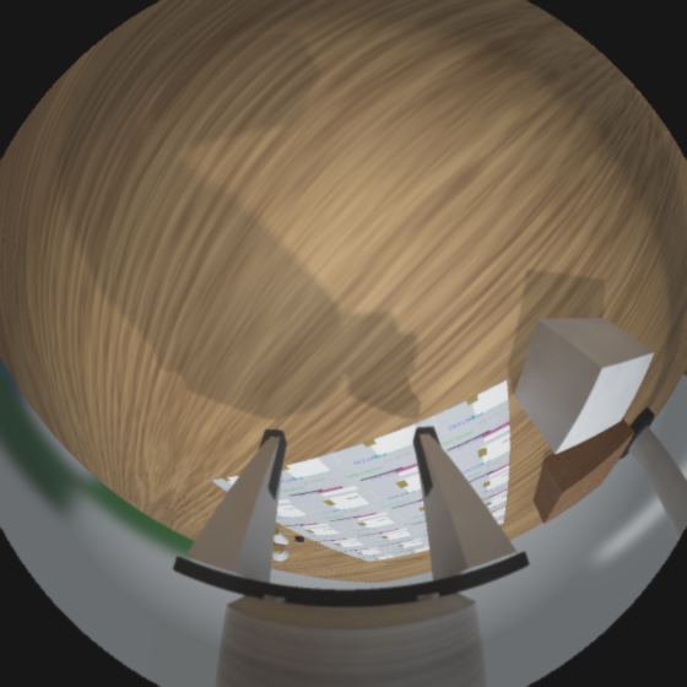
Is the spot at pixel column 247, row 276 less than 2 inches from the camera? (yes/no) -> no
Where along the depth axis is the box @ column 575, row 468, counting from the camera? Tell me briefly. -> Estimated at 4.5 inches.
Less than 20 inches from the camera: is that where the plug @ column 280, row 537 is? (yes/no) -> yes
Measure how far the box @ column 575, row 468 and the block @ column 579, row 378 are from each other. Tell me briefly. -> roughly 5.8 inches
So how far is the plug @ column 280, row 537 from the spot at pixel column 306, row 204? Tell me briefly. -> Roughly 11.0 inches in a straight line.
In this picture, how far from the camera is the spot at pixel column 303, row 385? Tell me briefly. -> About 4.0 inches.
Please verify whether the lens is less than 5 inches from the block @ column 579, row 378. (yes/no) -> yes
